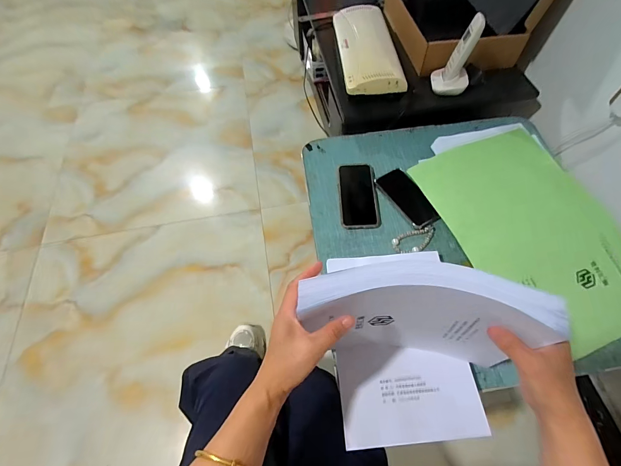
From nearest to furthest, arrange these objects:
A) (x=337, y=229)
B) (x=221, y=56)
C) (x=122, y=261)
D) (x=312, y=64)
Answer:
(x=337, y=229)
(x=122, y=261)
(x=312, y=64)
(x=221, y=56)

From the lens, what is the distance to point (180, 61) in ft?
6.333

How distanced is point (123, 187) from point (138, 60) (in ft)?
3.085

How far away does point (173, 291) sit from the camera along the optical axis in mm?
1052

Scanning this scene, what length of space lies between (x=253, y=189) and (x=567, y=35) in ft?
3.486

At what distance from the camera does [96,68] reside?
1688 millimetres

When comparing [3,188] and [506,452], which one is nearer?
[506,452]

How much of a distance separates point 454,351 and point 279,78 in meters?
1.581

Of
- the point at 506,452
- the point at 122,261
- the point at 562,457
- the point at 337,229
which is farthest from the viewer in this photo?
the point at 122,261

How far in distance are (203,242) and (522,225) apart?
94.9 cm

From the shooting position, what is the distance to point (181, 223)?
3.752 feet

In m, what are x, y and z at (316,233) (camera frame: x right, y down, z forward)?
(0.014, 0.001, 0.649)

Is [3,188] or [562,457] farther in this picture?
[3,188]

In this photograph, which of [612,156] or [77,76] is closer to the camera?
[612,156]

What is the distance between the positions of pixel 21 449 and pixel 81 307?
1.257 feet

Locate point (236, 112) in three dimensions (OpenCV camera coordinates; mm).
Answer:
(-352, -579, 1553)

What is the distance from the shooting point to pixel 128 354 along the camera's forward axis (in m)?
0.944

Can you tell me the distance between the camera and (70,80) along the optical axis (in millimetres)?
1672

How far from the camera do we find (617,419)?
2.415 feet

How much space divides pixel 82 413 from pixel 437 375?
3.123ft

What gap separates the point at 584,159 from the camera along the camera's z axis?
743 millimetres

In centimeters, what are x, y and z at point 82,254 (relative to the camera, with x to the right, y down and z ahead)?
(-78.5, 7.6, 112.2)

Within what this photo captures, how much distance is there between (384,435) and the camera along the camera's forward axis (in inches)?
17.54
